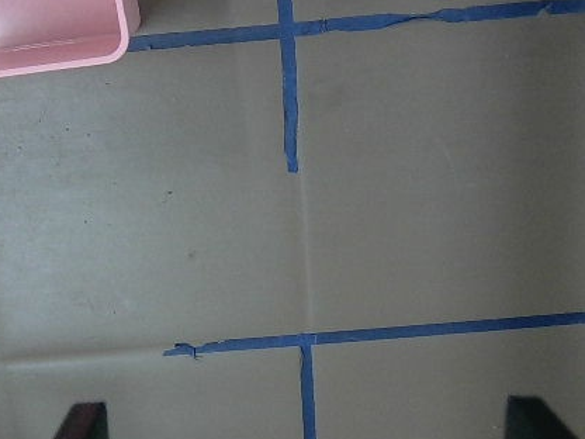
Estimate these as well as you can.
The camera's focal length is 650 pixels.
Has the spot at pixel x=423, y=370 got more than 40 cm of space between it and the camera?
yep
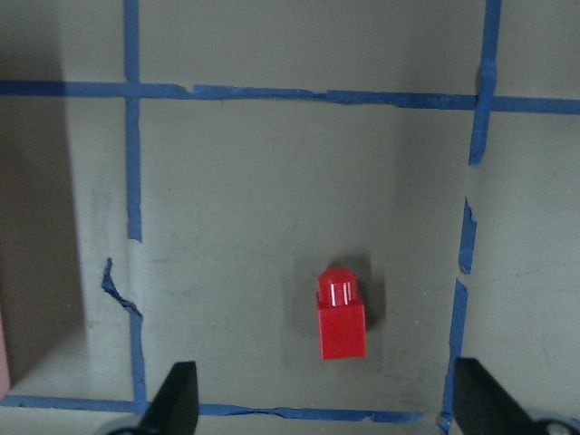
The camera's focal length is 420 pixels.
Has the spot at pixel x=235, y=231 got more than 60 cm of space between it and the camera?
nope
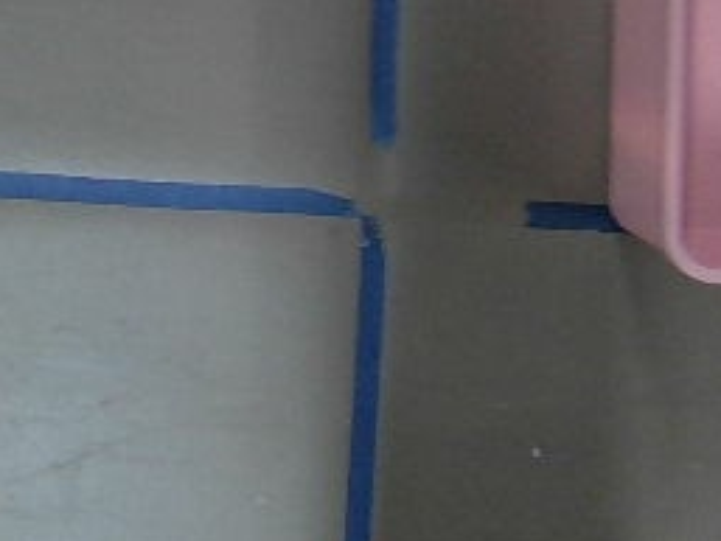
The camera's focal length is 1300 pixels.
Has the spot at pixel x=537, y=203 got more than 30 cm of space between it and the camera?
yep
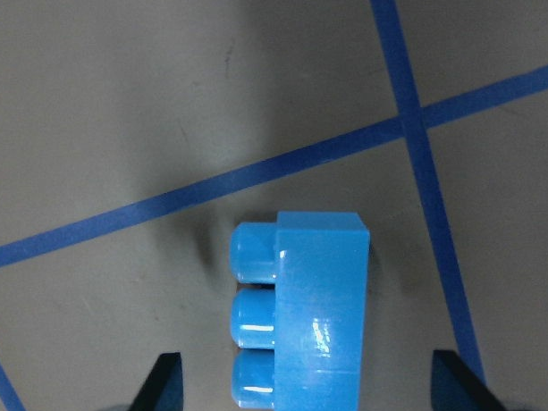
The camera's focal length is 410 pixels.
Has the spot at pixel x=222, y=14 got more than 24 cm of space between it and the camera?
nope
